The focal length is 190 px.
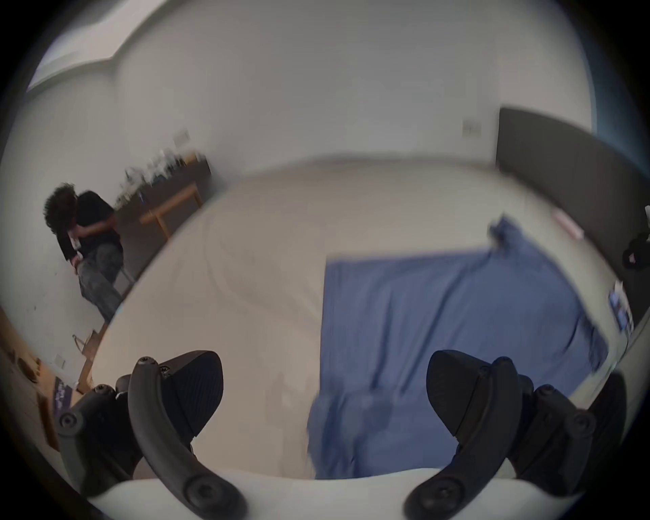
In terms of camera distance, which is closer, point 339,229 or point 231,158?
point 339,229

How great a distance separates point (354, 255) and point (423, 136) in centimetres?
117.1

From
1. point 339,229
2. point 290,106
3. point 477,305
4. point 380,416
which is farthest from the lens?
point 290,106

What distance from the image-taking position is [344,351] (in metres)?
0.282

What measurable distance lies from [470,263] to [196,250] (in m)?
0.829

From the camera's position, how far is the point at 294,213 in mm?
660

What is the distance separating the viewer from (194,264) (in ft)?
1.703

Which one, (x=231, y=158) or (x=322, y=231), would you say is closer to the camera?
(x=322, y=231)

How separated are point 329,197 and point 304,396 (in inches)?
25.59

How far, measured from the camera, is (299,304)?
0.364m

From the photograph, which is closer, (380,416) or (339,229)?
(380,416)

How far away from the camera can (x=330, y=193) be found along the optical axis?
0.747 meters

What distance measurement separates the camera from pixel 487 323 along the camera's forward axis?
0.846ft

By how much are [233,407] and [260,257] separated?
36.5cm

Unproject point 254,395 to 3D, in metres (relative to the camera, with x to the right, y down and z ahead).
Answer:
(-0.110, 0.209, 0.239)

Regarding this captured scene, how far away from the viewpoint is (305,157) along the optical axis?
119.9cm

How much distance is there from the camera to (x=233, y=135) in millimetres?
1086

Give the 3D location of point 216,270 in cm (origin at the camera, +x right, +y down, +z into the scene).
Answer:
(-30.4, 2.6, 48.2)

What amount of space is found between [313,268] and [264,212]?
0.400 metres

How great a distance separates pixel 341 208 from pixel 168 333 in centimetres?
62.5

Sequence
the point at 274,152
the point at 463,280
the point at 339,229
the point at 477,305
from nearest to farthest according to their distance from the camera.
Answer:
the point at 477,305
the point at 463,280
the point at 339,229
the point at 274,152

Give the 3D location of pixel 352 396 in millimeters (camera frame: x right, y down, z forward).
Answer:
(39, 191, 226)

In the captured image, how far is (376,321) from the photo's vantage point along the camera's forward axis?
313mm
